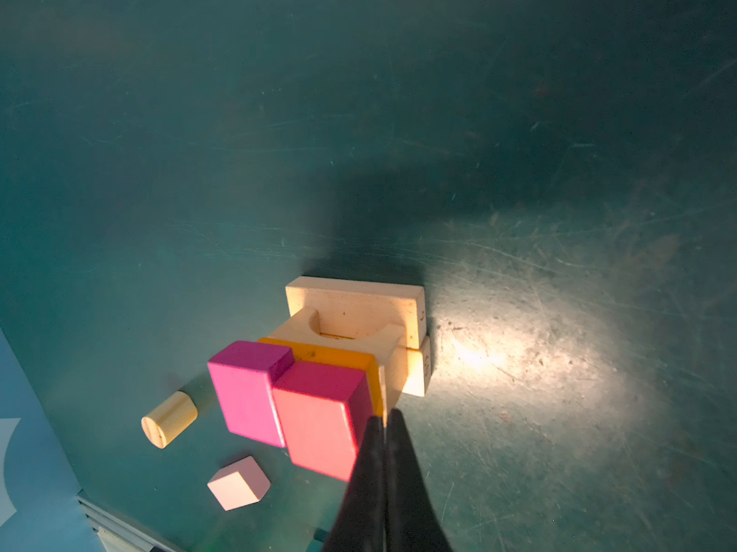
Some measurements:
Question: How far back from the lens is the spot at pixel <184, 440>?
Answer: 0.325 m

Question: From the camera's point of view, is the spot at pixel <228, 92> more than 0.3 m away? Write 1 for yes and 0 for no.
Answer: 0

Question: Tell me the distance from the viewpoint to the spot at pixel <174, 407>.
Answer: 0.280 m

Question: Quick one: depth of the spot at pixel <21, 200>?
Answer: 0.305 m

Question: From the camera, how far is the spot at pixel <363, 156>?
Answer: 0.142 m

